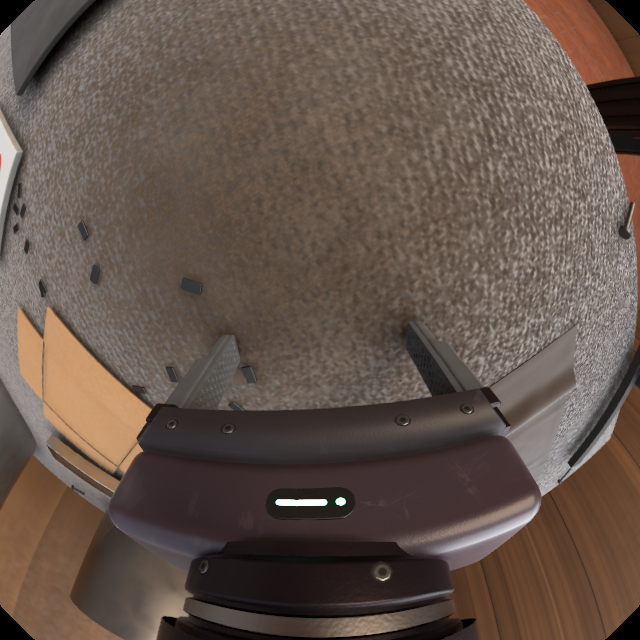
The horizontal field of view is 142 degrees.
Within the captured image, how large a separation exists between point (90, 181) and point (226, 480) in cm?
20.8

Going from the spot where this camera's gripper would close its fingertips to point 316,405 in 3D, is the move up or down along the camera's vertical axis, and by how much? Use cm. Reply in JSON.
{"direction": "down", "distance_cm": 5.3}

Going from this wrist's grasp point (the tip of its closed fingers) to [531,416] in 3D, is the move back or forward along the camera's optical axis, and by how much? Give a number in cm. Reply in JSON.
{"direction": "forward", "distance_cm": 3.5}

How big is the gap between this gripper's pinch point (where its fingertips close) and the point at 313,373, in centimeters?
3.0

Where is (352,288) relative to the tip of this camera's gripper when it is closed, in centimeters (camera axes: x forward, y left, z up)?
(-1.0, -1.9, 3.3)

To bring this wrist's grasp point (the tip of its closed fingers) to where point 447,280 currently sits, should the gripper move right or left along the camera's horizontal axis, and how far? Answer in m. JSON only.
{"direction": "right", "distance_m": 0.081}

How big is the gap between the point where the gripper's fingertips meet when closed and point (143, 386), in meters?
0.169

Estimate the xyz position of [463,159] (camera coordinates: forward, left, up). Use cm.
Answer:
(11.6, -8.5, 9.5)

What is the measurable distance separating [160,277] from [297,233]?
0.096 metres

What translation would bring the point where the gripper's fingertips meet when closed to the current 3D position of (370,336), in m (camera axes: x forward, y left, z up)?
(0.004, -0.033, 0.003)

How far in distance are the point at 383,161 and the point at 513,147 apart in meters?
0.096

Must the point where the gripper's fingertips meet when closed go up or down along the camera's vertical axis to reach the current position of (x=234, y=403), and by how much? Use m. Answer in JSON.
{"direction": "down", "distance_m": 0.052}

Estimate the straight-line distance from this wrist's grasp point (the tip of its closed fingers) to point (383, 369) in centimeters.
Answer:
5.2

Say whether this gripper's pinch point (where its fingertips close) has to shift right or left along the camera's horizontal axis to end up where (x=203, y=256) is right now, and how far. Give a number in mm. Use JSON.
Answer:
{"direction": "left", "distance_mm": 72}

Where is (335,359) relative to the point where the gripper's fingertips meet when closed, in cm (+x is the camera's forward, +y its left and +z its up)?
(1.2, -1.0, -1.3)

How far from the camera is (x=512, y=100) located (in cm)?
9.2

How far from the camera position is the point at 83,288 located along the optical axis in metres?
0.149

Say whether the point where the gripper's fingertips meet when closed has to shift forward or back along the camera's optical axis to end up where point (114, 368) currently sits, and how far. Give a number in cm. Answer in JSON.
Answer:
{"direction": "forward", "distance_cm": 2.0}

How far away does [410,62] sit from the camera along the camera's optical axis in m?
0.090

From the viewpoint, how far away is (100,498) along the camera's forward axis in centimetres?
39.3
